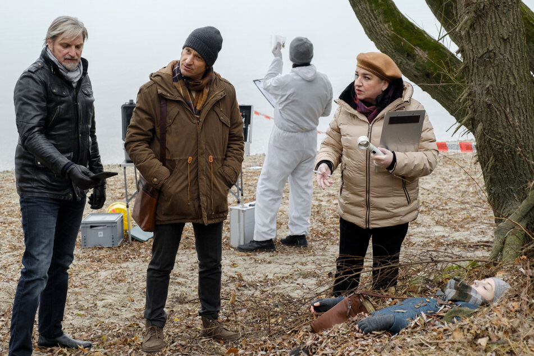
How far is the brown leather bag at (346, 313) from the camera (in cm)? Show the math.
Endpoints: (310, 325), (369, 301)
Physical size ≈ 35.7 cm
Size in pixels = √((369 - 310)² + (325 - 301)²) = 64 px
Focal length ≈ 540 px
Depth = focal length · physical size / size in pixels = 540 · 35.7 / 64 = 301.2 cm
